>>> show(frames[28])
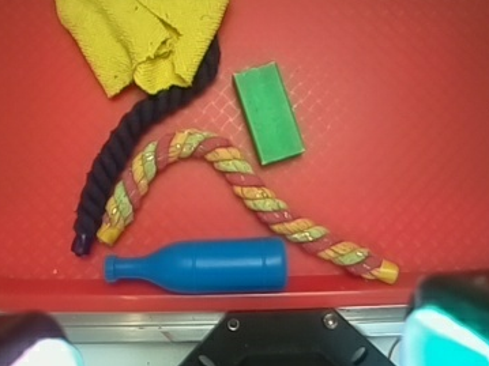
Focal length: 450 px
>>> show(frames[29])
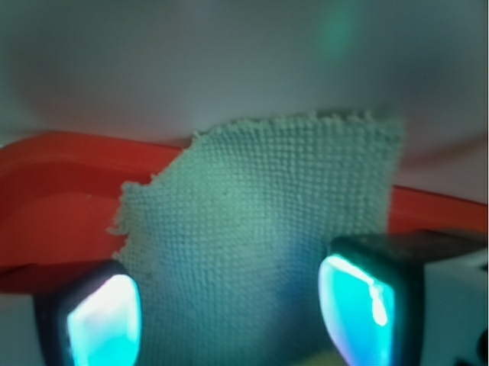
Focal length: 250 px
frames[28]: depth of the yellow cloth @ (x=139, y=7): 27.9 cm
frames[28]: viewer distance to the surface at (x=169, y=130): 29.7 cm
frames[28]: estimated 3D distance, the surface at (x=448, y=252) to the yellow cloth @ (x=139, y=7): 25.6 cm
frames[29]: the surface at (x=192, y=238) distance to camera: 9.1 cm
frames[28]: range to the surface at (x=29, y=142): 29.8 cm
